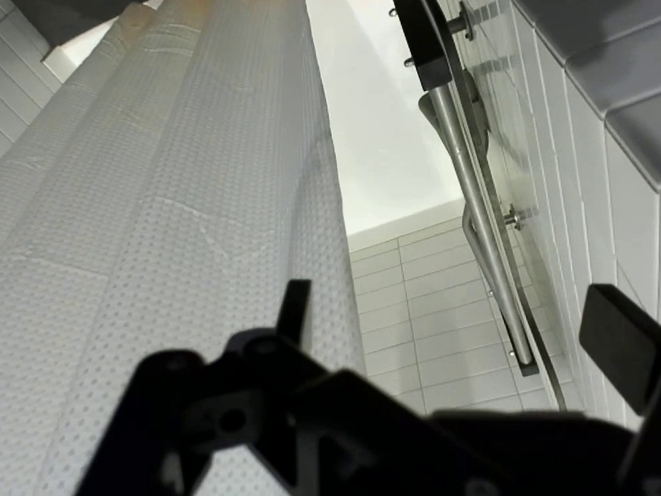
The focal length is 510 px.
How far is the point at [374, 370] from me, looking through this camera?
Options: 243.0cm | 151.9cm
151.9cm
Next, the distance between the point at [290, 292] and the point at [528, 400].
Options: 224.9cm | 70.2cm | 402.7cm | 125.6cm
125.6cm
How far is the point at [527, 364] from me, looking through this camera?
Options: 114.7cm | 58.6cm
114.7cm
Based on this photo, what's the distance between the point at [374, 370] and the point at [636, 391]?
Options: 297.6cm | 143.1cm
143.1cm
